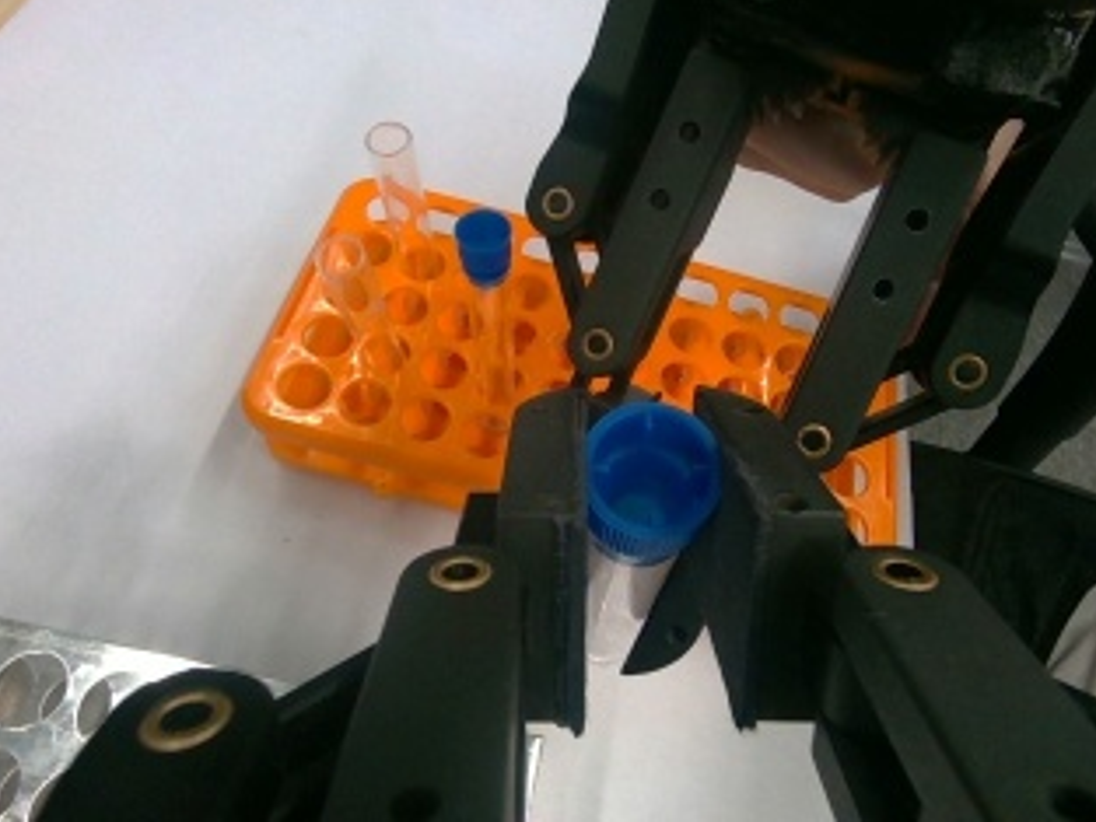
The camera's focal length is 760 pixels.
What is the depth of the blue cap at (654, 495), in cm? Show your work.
Physical size ~ 1.9 cm
Edge pixels: (654, 404), (654, 561)
Size in the image = 561 - 404 = 157 px
Distance from the camera = focal length * physical size / size in the image = 760 * 1.9 / 157 = 9.2 cm
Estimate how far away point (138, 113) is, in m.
0.387
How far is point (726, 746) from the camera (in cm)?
28.2
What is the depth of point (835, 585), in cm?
7.4
